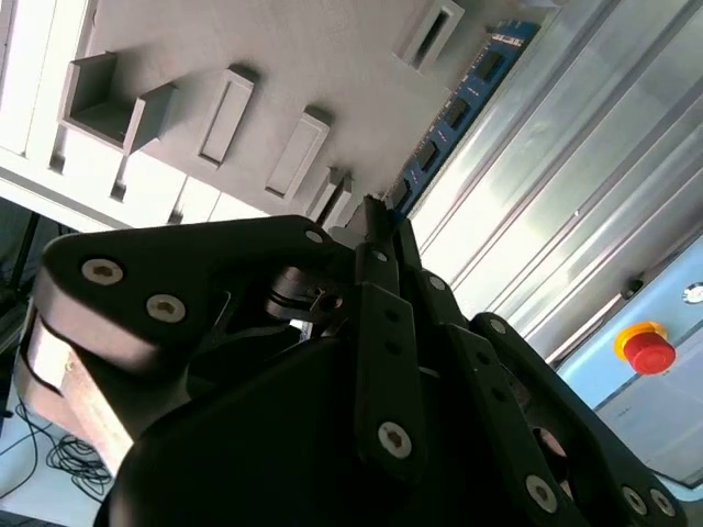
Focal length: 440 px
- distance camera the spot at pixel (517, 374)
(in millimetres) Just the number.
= 112
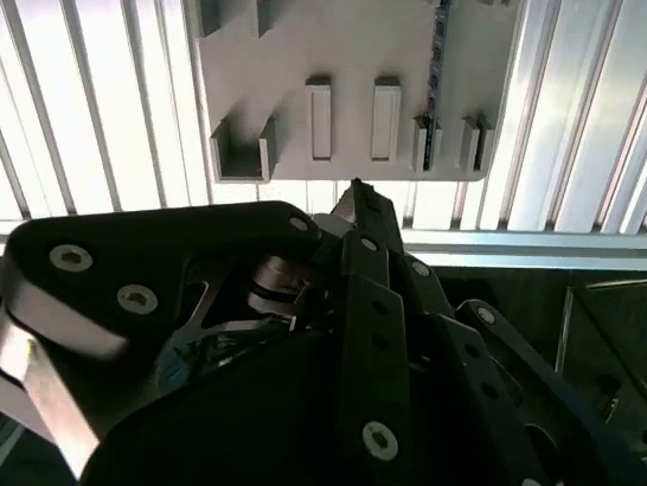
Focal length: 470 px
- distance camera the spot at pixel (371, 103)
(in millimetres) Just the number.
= 331
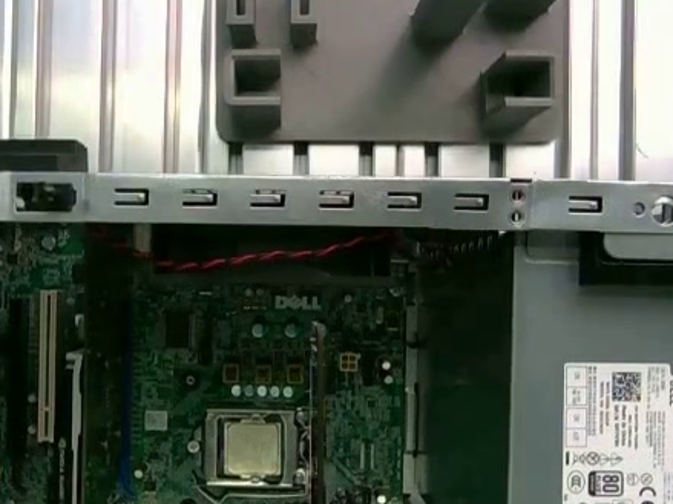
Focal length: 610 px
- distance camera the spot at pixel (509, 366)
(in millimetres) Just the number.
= 217
